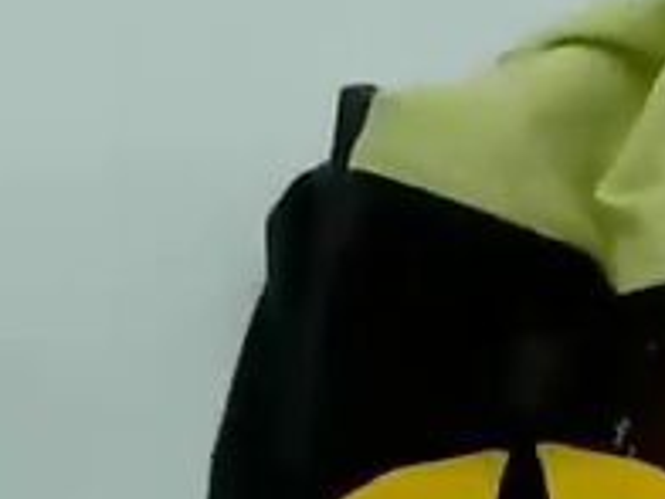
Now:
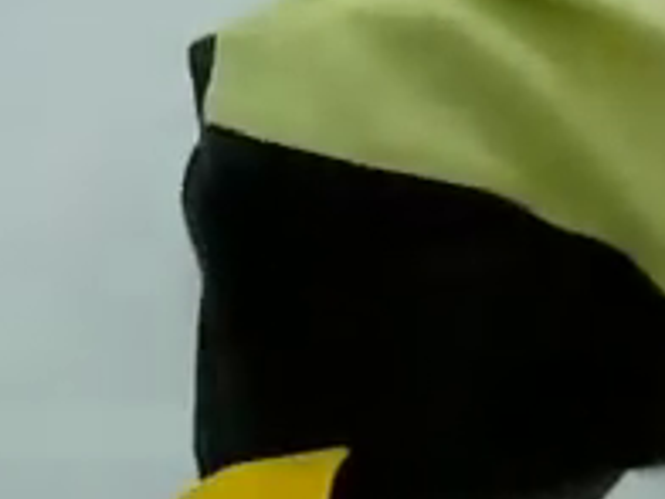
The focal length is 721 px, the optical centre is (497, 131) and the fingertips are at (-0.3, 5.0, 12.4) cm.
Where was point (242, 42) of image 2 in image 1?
[400, 103]
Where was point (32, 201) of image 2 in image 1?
[95, 134]
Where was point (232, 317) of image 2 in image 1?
[325, 341]
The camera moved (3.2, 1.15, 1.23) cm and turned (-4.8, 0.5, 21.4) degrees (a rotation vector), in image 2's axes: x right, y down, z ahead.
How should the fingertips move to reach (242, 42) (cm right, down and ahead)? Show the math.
Same point in image 1: (400, 103)
Lens distortion: too large to triangulate
Depth by eye: about 13.9 cm
Right of the camera: about -5.2 cm
Down from the camera: about -1.8 cm
Offset = (right, down, depth) - fingertips = (-5.2, -1.8, 13.9) - (-0.3, 5.0, 12.4) = (-4.9, -6.8, 1.5) cm
Is that point where the fingertips would close? no
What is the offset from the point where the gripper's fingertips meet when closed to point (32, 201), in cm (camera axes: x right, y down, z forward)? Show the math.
Same point in image 1: (95, 134)
Lens distortion: too large to triangulate
Depth by eye: about 24.6 cm
Right of the camera: about -18.8 cm
Down from the camera: about 2.8 cm
Offset = (right, down, depth) - fingertips = (-18.8, 2.8, 24.6) - (-0.3, 5.0, 12.4) = (-18.5, -2.2, 12.2) cm
Is that point where the fingertips would close? no
